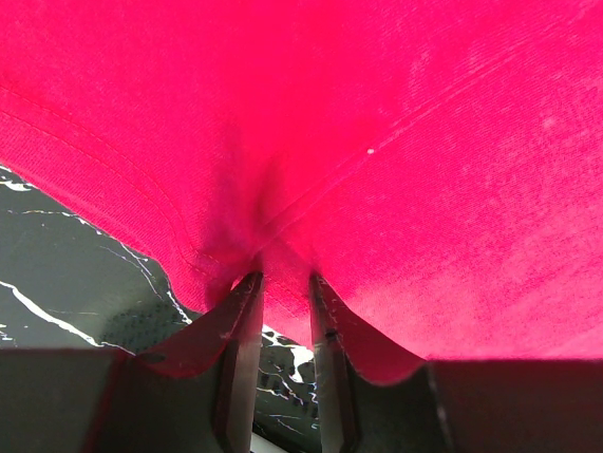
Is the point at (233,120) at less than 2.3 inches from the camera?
nope
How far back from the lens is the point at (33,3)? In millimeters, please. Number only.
92
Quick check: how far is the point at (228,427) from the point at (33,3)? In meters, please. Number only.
0.102
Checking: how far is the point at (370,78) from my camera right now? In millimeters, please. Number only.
103
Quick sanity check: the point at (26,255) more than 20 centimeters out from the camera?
nope
